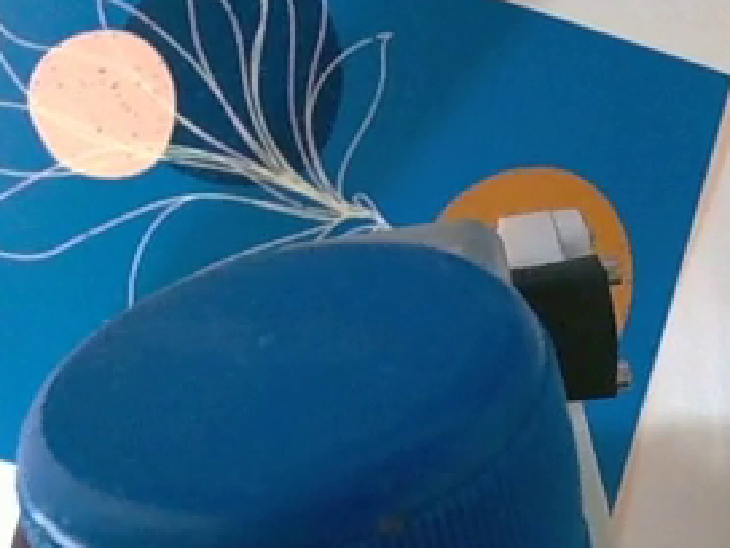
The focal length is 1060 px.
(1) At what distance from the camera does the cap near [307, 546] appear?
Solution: ~5.8 cm
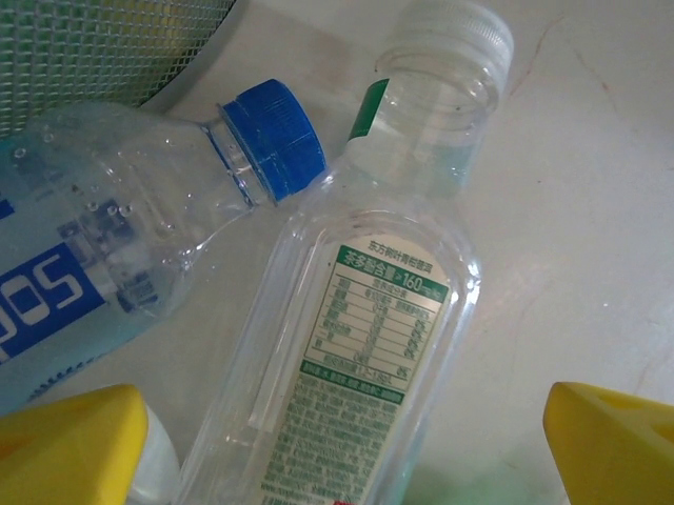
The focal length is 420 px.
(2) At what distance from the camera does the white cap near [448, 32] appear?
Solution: ~11.9 cm
